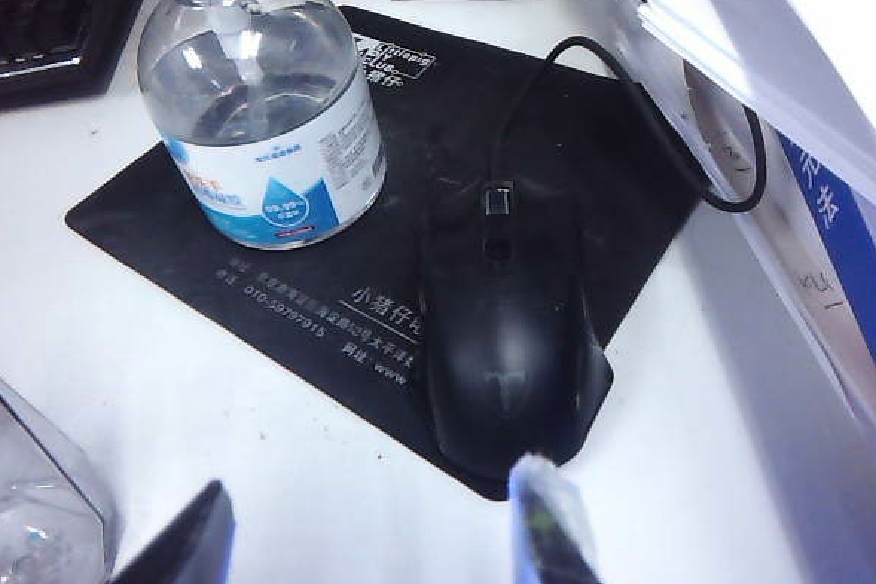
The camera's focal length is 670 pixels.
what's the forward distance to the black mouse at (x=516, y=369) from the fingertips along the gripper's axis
About 92 millimetres, forward only.
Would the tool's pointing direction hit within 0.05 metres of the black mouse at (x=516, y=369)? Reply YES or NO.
NO.
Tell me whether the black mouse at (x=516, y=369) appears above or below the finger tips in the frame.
In the frame, the black mouse at (x=516, y=369) is above the finger tips.
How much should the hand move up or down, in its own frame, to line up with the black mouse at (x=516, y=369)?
The gripper should go 64 millimetres down.
